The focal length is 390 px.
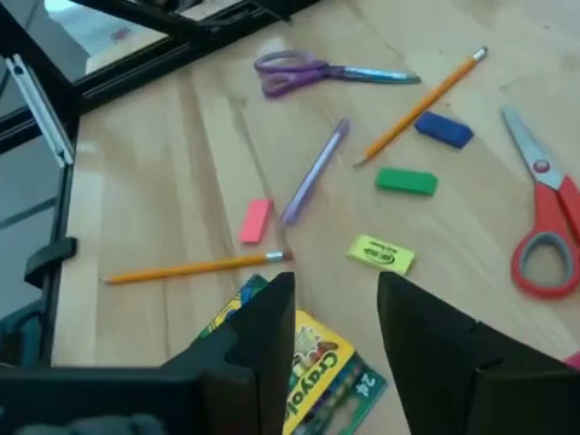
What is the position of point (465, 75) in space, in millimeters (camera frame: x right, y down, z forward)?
(173, -140, 380)

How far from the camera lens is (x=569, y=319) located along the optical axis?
23.2cm

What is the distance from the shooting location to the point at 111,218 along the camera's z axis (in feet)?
1.395

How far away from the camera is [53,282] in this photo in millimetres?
396

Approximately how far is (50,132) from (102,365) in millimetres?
341

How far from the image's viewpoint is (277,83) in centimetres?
46.3

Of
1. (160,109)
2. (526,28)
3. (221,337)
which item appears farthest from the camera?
(160,109)

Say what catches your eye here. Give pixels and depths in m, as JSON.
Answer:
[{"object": "crayon box", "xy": [314, 367], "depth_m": 0.237}]

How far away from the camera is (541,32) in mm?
382

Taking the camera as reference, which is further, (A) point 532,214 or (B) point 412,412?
(A) point 532,214

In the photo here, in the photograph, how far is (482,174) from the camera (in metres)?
0.310

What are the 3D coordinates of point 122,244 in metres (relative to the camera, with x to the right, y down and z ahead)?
(-0.168, 0.027, 0.396)

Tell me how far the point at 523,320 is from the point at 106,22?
2.027m

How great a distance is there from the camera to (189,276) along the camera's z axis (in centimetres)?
34.5

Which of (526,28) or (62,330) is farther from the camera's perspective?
(526,28)

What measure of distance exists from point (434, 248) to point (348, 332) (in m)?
0.089

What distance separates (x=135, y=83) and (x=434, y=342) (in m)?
0.601

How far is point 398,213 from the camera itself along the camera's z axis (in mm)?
314
